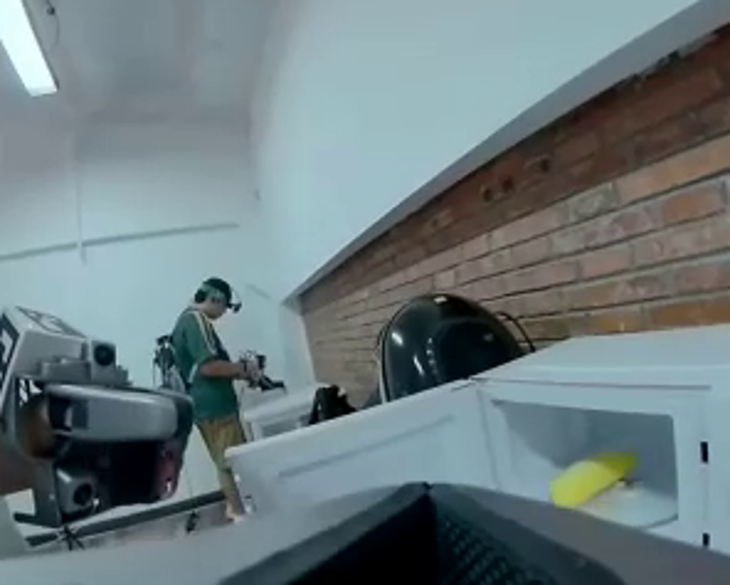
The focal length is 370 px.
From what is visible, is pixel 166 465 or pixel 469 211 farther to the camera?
pixel 469 211

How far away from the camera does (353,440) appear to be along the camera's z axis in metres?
0.472

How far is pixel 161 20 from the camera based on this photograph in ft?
6.082

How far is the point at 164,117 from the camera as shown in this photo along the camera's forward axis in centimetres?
274.3

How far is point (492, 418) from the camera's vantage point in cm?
51.4

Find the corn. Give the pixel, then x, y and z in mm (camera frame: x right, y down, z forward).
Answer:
(595,482), at (313, 271, 422)

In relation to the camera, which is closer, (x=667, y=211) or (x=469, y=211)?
(x=667, y=211)

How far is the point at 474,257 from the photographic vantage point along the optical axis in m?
0.932

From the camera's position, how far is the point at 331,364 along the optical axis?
234.7 centimetres

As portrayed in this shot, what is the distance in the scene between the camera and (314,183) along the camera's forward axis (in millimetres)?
1615

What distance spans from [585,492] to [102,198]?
324.1cm

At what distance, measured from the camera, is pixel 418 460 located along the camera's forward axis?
490mm

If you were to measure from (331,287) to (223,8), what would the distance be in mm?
1755

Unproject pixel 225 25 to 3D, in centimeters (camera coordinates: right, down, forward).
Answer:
(-90.7, -161.0, 199.5)

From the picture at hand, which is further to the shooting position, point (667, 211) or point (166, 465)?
point (667, 211)

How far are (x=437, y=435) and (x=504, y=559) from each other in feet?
1.491

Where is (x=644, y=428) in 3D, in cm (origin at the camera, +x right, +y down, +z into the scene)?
(44.1, 22.3, 47.1)

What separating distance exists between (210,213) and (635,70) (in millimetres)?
2860
